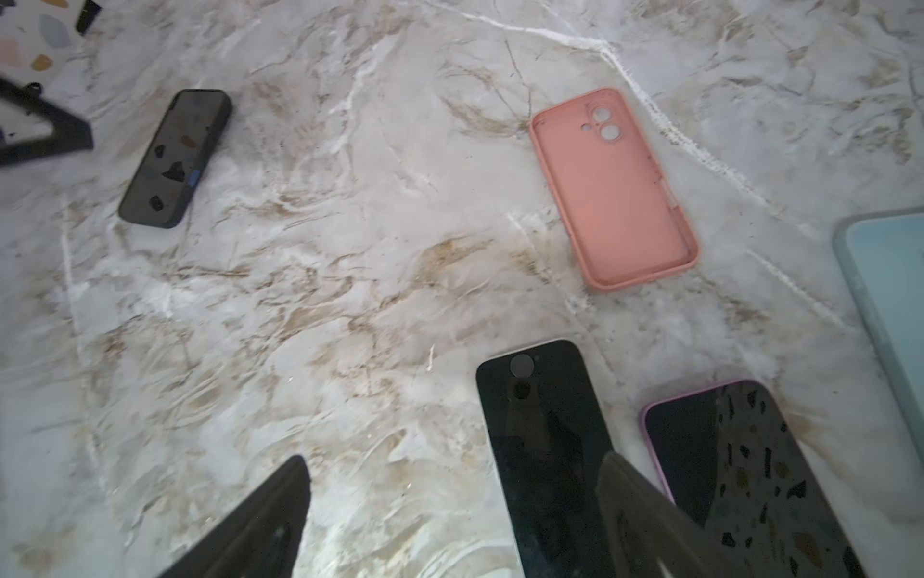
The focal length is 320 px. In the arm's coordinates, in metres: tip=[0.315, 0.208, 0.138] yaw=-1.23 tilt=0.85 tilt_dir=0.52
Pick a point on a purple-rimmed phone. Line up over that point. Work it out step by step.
Purple-rimmed phone: pixel (740, 465)
Where the gripper would land: (491, 442)
Offset right in the image ≈ 0.131 m
Offset up in the image ≈ -0.010 m
Image right, in the arm's axes = (cos(yaw), sin(yaw)) = (cos(-1.23), sin(-1.23)) = (0.334, -0.942)
Image up, in the arm's axes = (-sin(yaw), cos(yaw)) = (0.942, 0.334)
Move = offset right × image right + offset up × image up = 0.131 × (0.334, -0.942) + (-0.010) × (0.942, 0.334) = (0.034, -0.127) m
Target = tip + move = (0.315, 0.208) + (0.034, -0.127) = (0.349, 0.081) m
Distance to move = √(0.034² + (-0.127)²) = 0.131 m
Lined up before the move (within 0.02 m)? 0.131 ≥ 0.02, so no
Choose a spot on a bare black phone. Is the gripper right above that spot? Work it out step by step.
Bare black phone: pixel (540, 440)
Where the gripper would land: (491, 442)
Offset right in the image ≈ 0.029 m
Offset up in the image ≈ 0.001 m
Image right, in the arm's axes = (cos(yaw), sin(yaw)) = (cos(-1.23), sin(-1.23)) = (0.334, -0.942)
Image up, in the arm's axes = (-sin(yaw), cos(yaw)) = (0.942, 0.334)
Move = offset right × image right + offset up × image up = 0.029 × (0.334, -0.942) + 0.001 × (0.942, 0.334) = (0.011, -0.027) m
Target = tip + move = (0.315, 0.208) + (0.011, -0.027) = (0.326, 0.181) m
Distance to move = √(0.011² + (-0.027)²) = 0.029 m
Lined up (within 0.02 m)? 0.029 ≥ 0.02, so no
